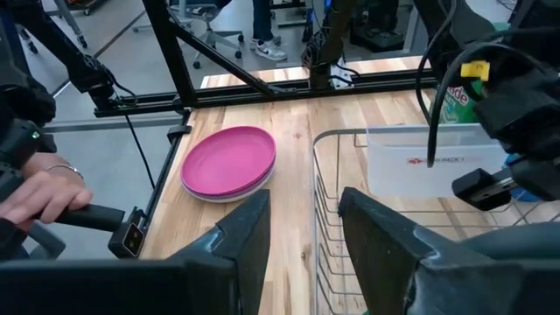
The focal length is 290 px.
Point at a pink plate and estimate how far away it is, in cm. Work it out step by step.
Pixel: (230, 160)
Edge pixels: (183, 184), (273, 139)
Size in the image = sqrt((273 - 183)^2 + (184 - 139)^2) = 101 px
Actual size: about 19.8 cm
Depth = focal length * actual size / size in the image = 290 * 19.8 / 101 = 56.9 cm
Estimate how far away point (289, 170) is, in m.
0.58
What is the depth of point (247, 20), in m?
2.87
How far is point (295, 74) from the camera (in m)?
0.86
